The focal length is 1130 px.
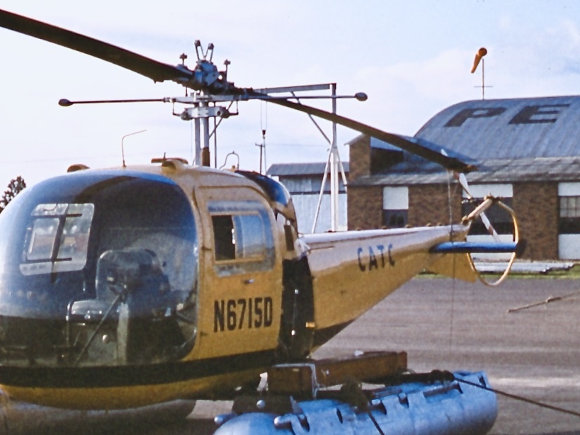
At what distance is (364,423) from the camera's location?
29.0ft

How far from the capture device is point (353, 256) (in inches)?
422

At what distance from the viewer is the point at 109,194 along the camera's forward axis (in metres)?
8.28

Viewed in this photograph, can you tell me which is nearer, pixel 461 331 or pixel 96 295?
pixel 96 295

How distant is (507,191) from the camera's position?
5240 cm

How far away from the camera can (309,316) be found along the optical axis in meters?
9.93

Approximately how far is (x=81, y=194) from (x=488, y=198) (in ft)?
15.9

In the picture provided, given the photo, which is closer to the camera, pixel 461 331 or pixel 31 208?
pixel 31 208

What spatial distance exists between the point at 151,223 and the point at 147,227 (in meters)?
0.05

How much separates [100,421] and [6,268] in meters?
2.70

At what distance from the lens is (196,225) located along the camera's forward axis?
841 cm

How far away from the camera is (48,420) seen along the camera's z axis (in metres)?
9.68

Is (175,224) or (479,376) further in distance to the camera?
(479,376)

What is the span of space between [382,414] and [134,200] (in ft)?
8.84

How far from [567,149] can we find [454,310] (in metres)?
31.4

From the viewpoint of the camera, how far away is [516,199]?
52.1 metres

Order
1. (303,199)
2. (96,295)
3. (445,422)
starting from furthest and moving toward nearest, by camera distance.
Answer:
(303,199) > (445,422) > (96,295)

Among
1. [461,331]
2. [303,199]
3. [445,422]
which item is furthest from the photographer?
[303,199]

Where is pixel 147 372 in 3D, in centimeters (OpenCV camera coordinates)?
(-102, 111, 803)

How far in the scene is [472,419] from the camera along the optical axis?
10.2 meters

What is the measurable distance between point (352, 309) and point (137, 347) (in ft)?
10.6

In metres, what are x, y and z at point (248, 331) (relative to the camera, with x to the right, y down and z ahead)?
(-0.32, 0.90, 8.91)

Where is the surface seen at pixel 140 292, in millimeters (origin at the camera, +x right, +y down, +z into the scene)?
(-1064, 532, 8000)
